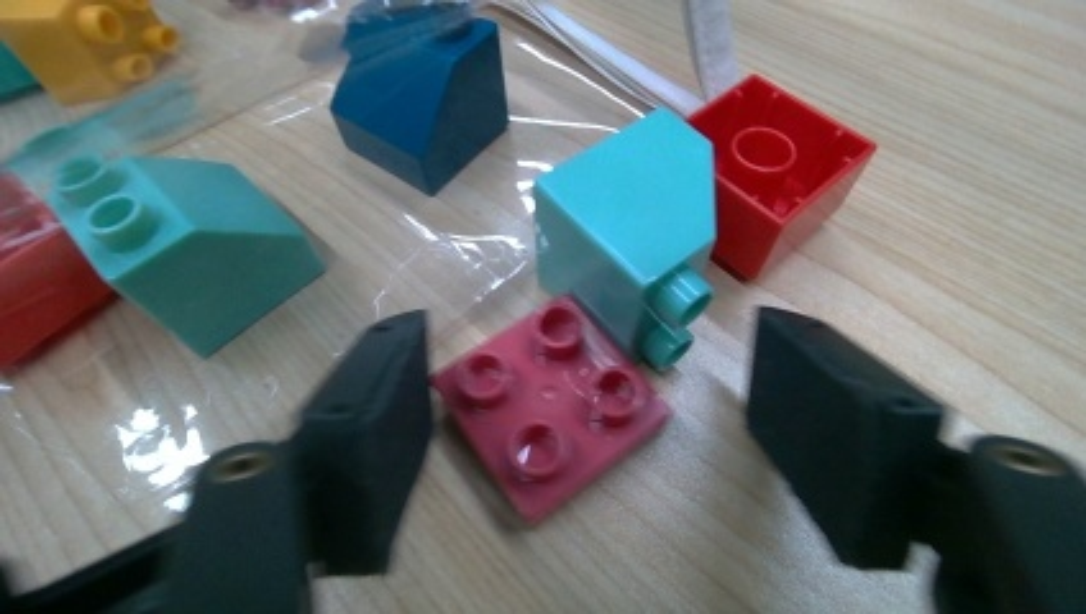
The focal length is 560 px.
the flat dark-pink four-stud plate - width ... 0.031 meters.
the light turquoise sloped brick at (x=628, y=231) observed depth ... 0.090 meters.
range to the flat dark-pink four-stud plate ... 0.096 meters.
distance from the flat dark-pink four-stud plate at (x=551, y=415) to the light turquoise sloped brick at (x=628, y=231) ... 0.034 meters.
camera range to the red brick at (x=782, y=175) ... 0.109 meters.
